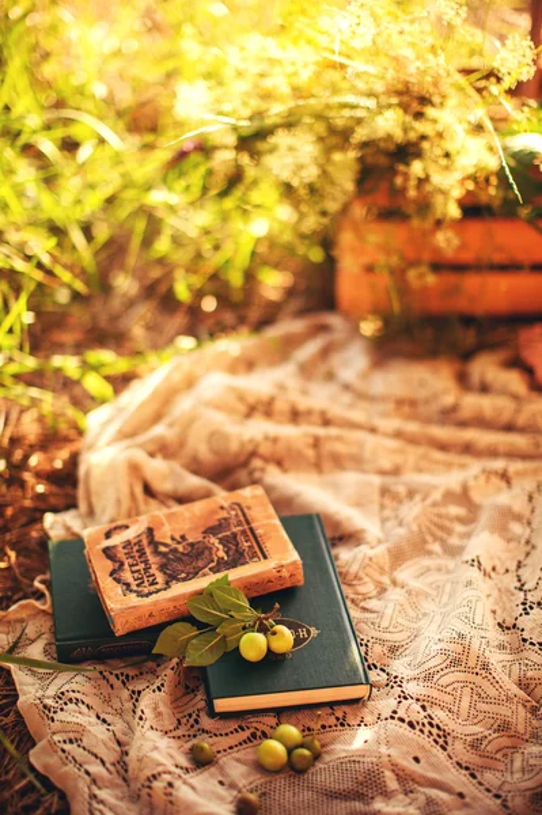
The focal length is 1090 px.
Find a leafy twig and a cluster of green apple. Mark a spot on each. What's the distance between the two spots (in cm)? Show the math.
Leafy twig: pixel (219, 626), depth: about 89.1 cm
Cluster of green apple: pixel (288, 750), depth: about 85.3 cm
Gap across the image: about 10.5 cm
Depth gap = 89.1 - 85.3 = 3.8 cm
Distance = sqrt(gap across the image^2 + depth gap^2) = sqrt(10.5^2 + 3.8^2) = 11.2 cm
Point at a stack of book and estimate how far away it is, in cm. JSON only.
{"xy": [182, 565], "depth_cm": 95.1}
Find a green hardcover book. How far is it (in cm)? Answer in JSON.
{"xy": [313, 641], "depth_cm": 90.9}
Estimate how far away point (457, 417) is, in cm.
119.8
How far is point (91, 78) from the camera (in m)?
1.240
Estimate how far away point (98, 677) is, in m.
0.922
